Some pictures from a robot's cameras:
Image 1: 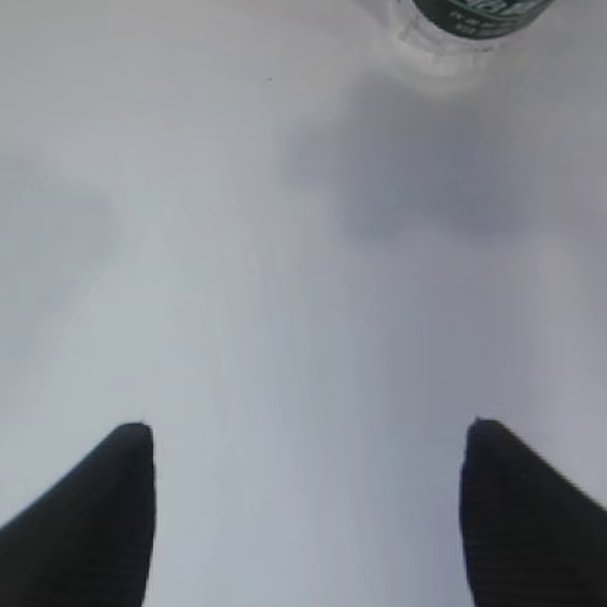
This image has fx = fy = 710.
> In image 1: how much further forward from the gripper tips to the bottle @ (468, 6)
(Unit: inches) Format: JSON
{"value_in": 5.5}
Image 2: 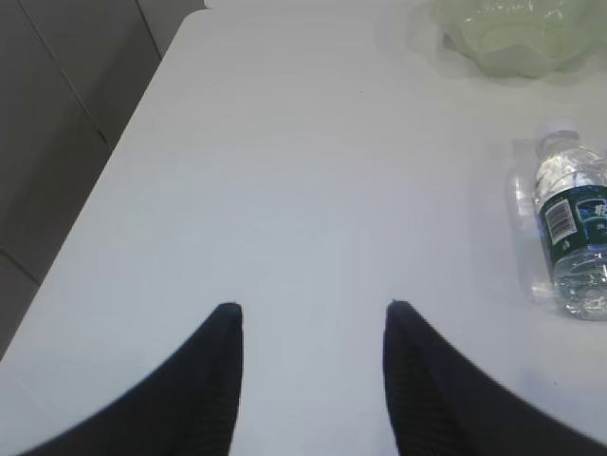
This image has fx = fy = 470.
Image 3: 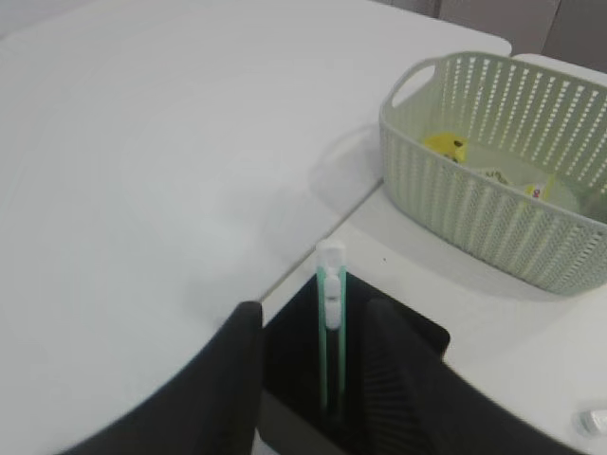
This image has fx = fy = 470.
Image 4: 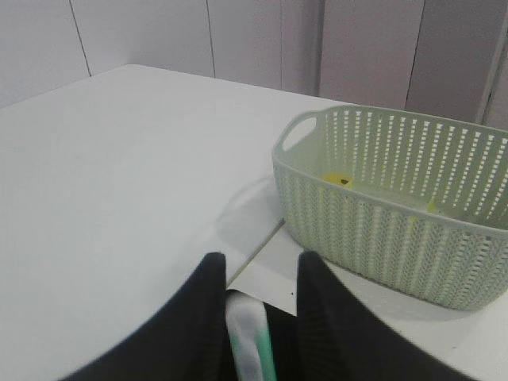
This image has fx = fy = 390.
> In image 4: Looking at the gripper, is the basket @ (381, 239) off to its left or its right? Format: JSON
{"value": "right"}
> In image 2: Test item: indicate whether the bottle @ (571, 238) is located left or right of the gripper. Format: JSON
{"value": "right"}
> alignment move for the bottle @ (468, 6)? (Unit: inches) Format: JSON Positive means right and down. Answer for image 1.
{"right_in": 2.0, "down_in": -2.9}
